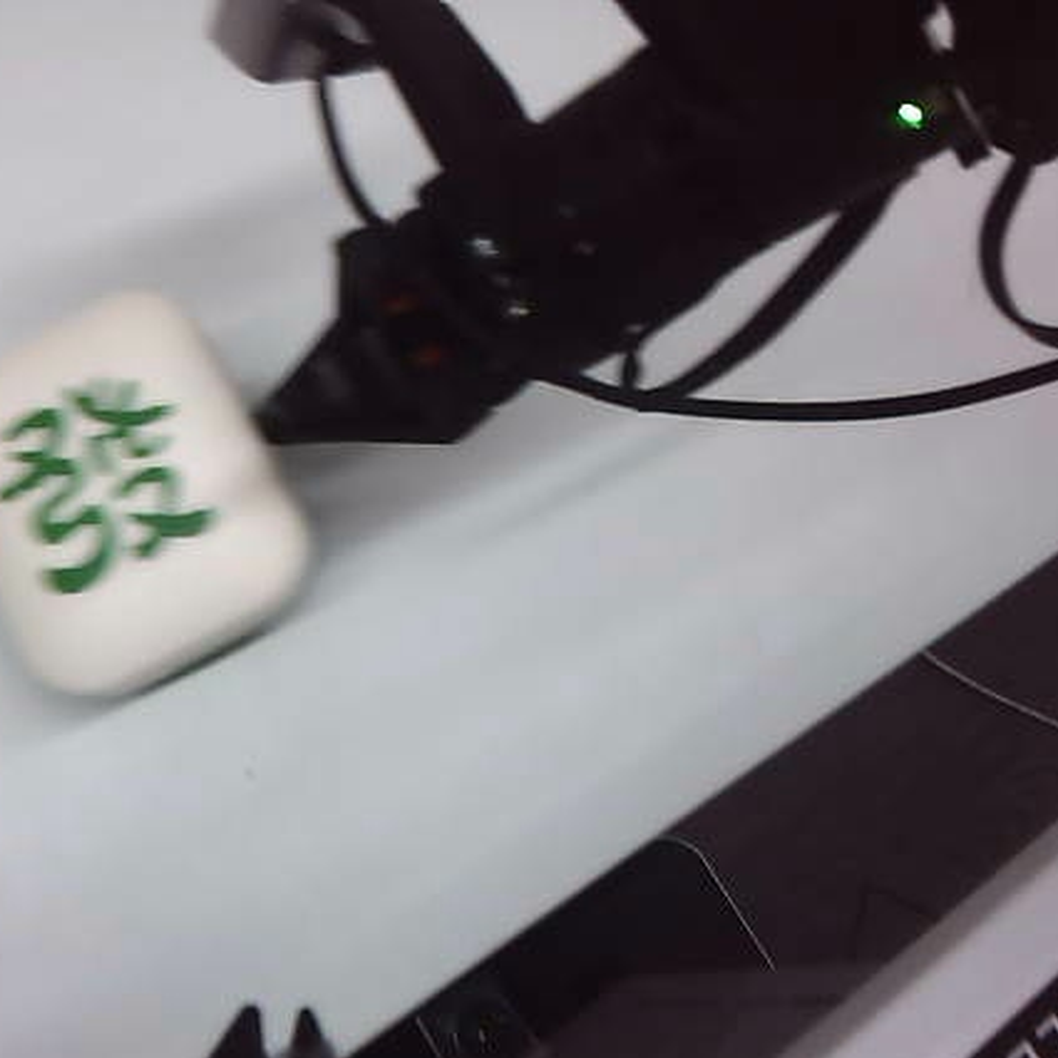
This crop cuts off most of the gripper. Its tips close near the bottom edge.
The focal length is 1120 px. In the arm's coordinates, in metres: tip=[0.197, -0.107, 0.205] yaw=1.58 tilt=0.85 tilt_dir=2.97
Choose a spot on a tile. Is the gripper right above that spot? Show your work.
Tile: pixel (115, 488)
Where the gripper would land: (172, 993)
Offset right in the picture ≈ -0.028 m
Offset up in the picture ≈ 0.130 m
Picture right, in the arm's axes = (cos(yaw), sin(yaw)) = (cos(1.58), sin(1.58)) = (-0.009, 1.000)
Picture up, in the arm's axes = (-sin(yaw), cos(yaw)) = (-1.000, -0.009)
Move = offset right × picture right + offset up × picture up = -0.028 × (-0.009, 1.000) + 0.130 × (-1.000, -0.009) = (-0.130, -0.029) m
Goal = tip + move = (0.197, -0.107) + (-0.130, -0.029) = (0.067, -0.136) m
Distance to move = √((-0.130)² + (-0.029)²) = 0.133 m
Lined up (within 0.02 m)? 0.133 ≥ 0.02, so no
